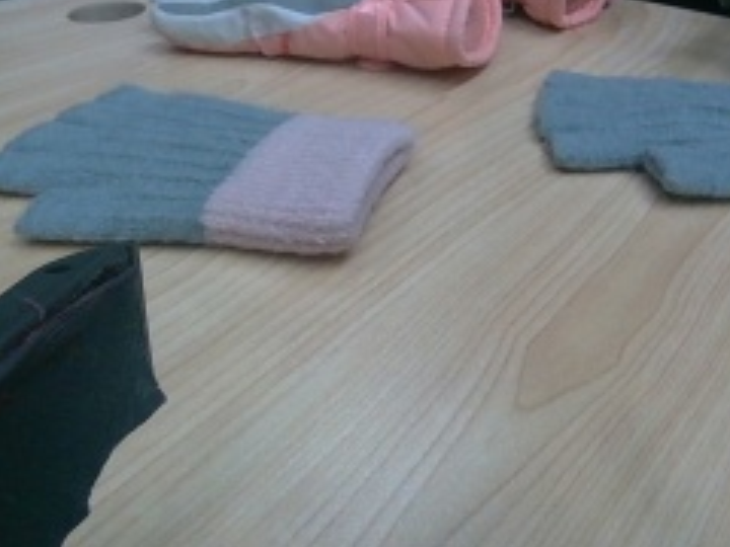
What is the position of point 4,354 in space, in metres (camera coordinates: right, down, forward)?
(-0.035, 0.008, 0.066)

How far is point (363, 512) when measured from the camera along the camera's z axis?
0.145m

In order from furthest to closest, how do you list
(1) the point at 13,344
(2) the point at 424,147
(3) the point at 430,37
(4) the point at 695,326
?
(3) the point at 430,37
(2) the point at 424,147
(4) the point at 695,326
(1) the point at 13,344

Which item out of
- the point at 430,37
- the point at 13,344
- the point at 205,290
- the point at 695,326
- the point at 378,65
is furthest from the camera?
the point at 378,65

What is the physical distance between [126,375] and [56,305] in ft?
0.050

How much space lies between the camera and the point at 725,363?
17.6cm

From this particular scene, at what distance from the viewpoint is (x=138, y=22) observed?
42.2 cm

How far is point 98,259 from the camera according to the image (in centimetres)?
8.4

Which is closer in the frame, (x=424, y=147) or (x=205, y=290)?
(x=205, y=290)

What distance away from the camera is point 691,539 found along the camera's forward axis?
5.40 inches

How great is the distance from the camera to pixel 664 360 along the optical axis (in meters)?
0.178

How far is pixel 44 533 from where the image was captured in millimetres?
71

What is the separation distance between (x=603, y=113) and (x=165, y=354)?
20.9 centimetres

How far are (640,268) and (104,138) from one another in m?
0.211

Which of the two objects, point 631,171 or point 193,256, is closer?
point 193,256

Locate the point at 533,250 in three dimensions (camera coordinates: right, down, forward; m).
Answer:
(0.057, -0.008, 0.219)

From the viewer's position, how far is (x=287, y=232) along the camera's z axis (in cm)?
21.6

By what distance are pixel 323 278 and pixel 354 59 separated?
18.6cm

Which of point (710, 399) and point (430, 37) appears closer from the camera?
point (710, 399)

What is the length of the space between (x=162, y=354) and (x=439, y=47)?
0.208 metres

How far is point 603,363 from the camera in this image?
0.178 meters

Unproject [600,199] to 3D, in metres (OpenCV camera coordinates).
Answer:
(0.089, -0.028, 0.243)
